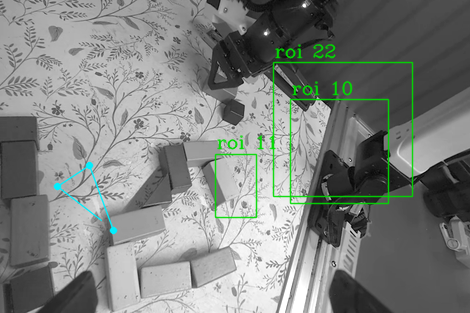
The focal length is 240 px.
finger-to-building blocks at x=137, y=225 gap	204 millimeters
